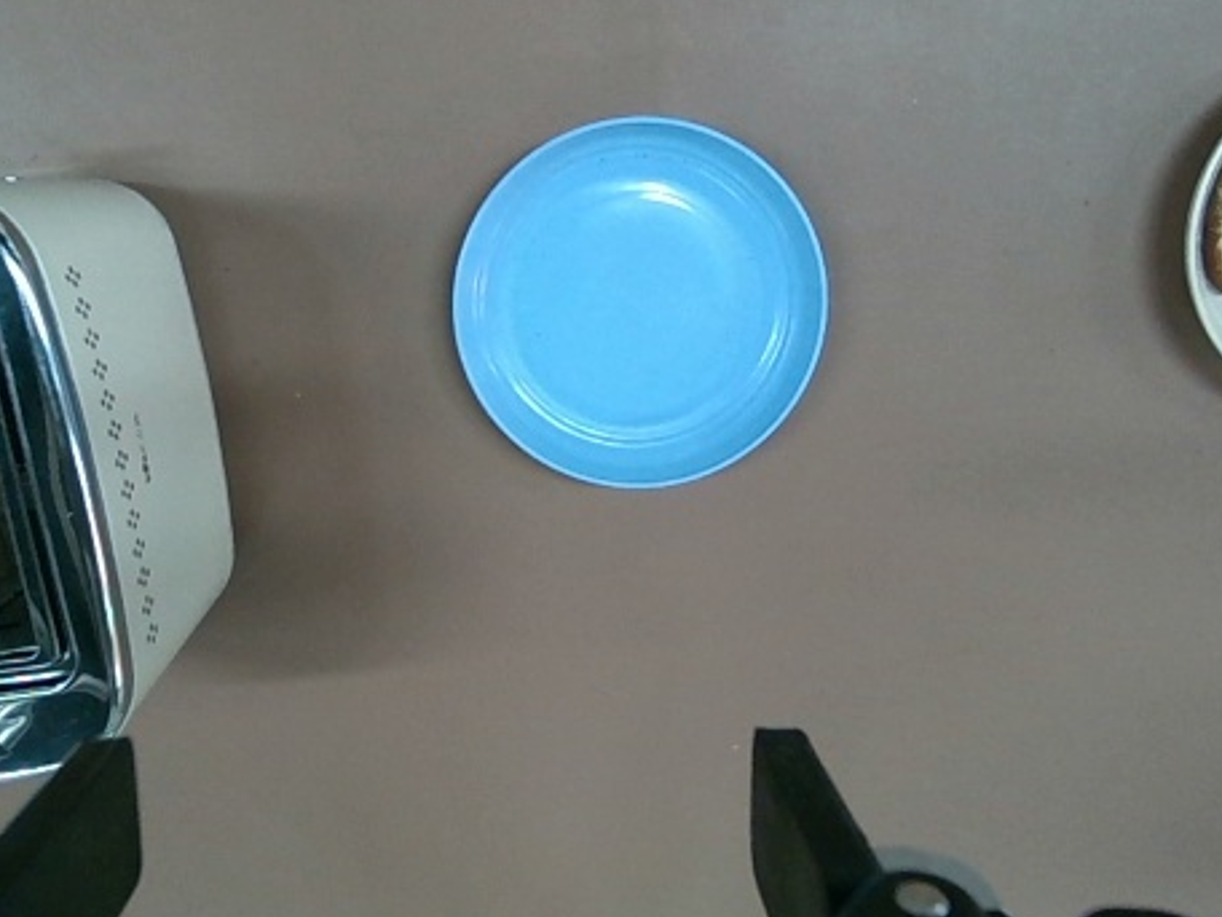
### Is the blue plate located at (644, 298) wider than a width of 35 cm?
No.

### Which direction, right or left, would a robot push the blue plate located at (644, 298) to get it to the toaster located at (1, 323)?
Left.

